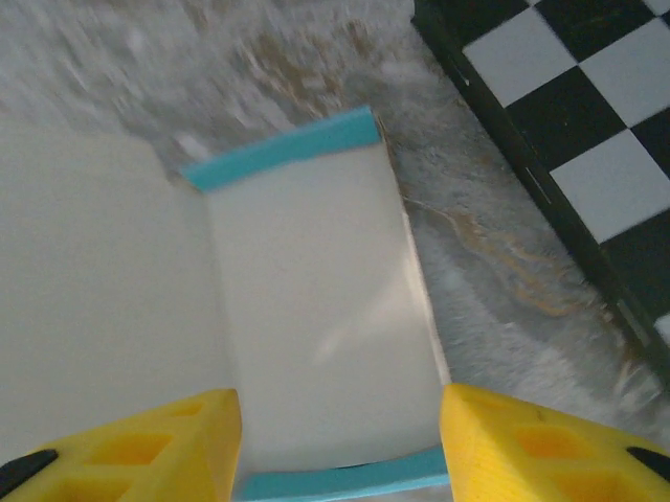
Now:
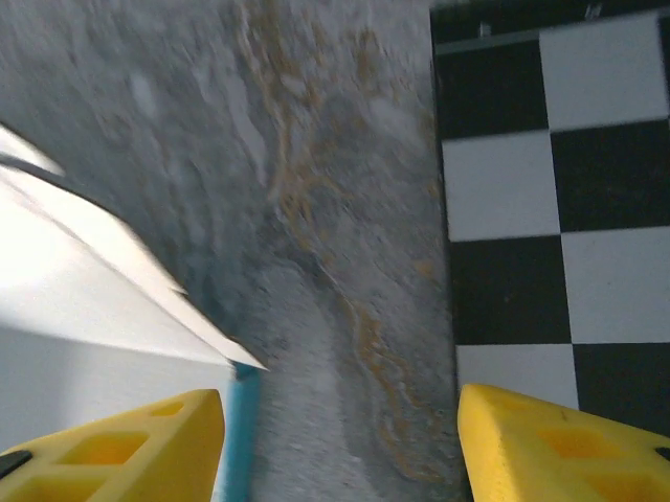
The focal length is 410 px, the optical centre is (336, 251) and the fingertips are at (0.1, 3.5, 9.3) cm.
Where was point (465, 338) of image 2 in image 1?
[552, 165]
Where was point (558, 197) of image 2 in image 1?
[563, 42]
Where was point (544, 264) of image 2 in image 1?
[578, 87]
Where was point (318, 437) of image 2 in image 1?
[470, 325]
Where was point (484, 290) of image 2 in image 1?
[545, 126]
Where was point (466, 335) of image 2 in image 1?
[551, 162]
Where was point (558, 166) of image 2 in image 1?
[552, 22]
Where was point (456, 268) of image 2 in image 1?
[517, 123]
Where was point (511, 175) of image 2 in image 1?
[522, 45]
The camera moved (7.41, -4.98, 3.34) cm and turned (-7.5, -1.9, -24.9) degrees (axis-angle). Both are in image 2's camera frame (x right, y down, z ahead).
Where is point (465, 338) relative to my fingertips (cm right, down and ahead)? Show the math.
Same point in image 1: (552, 165)
Lens distortion: small
With the camera's turn undone = (552, 165) rotated by (7.5, 1.9, 24.9) degrees = (603, 214)
Parallax in x = 603 - 465 = 138 px
Pixels from centre = 603 - 336 = 267 px
Depth = (focal length × move right - pixels from centre × move ahead) / parallax = (410 × 7.41 - 267 × 3.34) / 138 = (3038.1 - 891.78) / 138 = 2146.32 / 138 = 15.6 cm
Right of the camera = (x - centre x) × depth / focal length = (465 - 336) × 15.6 / 410 = 4.9 cm
Down from the camera = (y - centre y) × depth / focal length = (338 - 251) × 15.6 / 410 = 3.3 cm
Offset = (right, down, depth) - fingertips = (4.9, 3.3, 15.6) - (0.1, 3.5, 9.3) = (4.8, -0.2, 6.3) cm
Would closing now pinch that exact spot? no
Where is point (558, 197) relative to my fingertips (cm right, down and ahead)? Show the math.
Same point in image 1: (563, 42)
Lens distortion: small
With the camera's turn undone = (563, 42) rotated by (7.5, 1.9, 24.9) degrees = (681, 98)
Parallax in x = 681 - 558 = 123 px
Pixels from centre = 681 - 336 = 345 px
Depth = (focal length × move right - pixels from centre × move ahead) / parallax = (410 × 7.41 - 345 × 3.34) / 123 = (3038.1 - 1152.3) / 123 = 1885.8 / 123 = 15.3 cm
Right of the camera = (x - centre x) × depth / focal length = (558 - 336) × 15.3 / 410 = 8.3 cm
Down from the camera = (y - centre y) × depth / focal length = (197 - 251) × 15.3 / 410 = -2.0 cm
Offset = (right, down, depth) - fingertips = (8.3, -2.0, 15.3) - (0.1, 3.5, 9.3) = (8.2, -5.5, 6.0) cm
Would closing now pinch that exact spot? no
